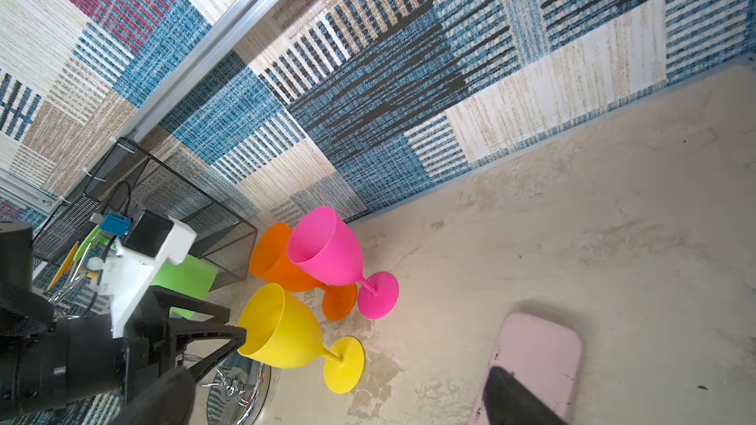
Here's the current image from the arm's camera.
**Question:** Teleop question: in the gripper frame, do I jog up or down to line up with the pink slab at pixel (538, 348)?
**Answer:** Down.

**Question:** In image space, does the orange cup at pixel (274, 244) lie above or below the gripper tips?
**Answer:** Above.

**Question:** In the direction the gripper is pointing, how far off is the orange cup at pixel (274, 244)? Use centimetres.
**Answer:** 34.6 centimetres.

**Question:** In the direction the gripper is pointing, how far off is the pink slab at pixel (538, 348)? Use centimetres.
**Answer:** 14.8 centimetres.

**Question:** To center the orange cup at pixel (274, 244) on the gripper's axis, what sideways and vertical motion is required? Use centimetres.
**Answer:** Left: 10.2 centimetres / down: 16.2 centimetres.

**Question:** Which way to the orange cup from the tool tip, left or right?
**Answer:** Left.

